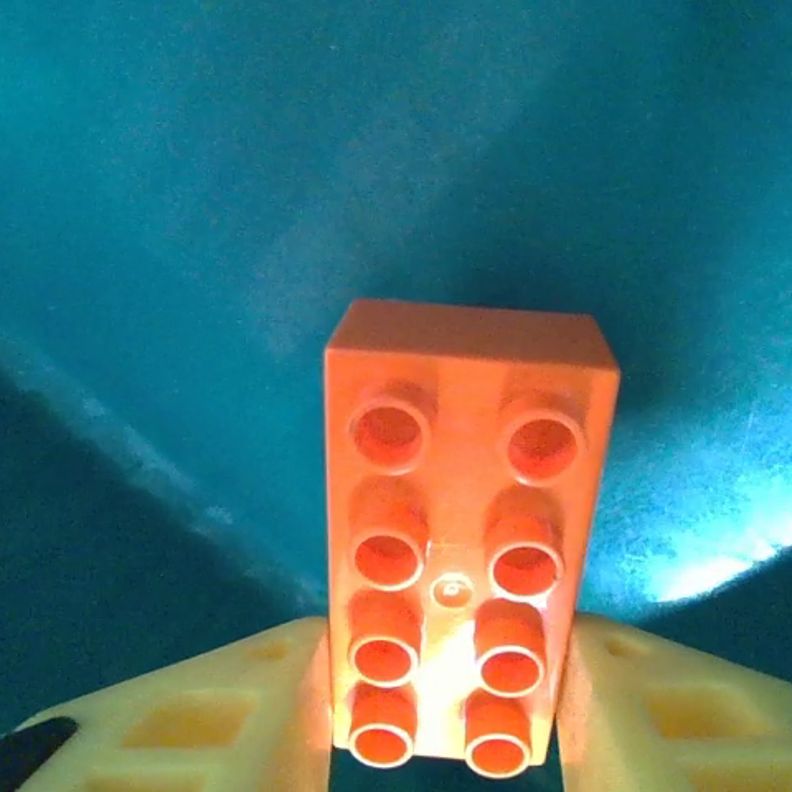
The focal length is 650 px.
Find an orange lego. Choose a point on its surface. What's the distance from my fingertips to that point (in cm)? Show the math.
Where the fingertips would meet: at (445, 648), depth ≈ 9.3 cm
Orange lego: at (471, 413), depth ≈ 7.1 cm
Forward = object depth − fingertip depth = 7.1 − 9.3 = -2.2 cm
Right of the fingertips ≈ 0.3 cm
Down from the fingertips ≈ -3.4 cm
Total distance = √(forward² + right² + down²) = √((-2.2)² + 0.3² + (-3.4)²) = 4.1 cm
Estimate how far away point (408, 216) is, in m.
0.097
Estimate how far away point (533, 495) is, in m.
0.075
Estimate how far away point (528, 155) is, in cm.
8.8
